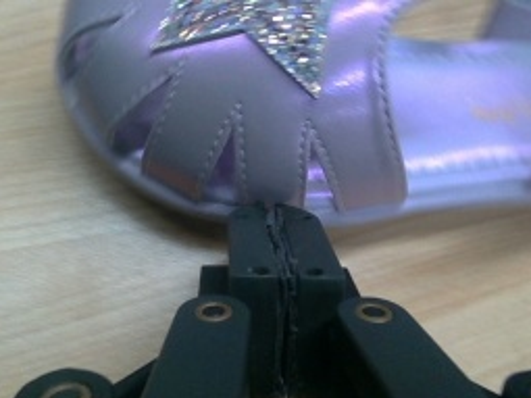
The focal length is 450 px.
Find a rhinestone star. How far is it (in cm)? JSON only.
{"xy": [284, 23], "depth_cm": 10.0}
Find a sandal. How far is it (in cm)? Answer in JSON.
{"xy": [246, 101], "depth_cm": 10.2}
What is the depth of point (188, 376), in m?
0.061
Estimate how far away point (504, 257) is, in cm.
13.4
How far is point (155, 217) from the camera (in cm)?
11.9
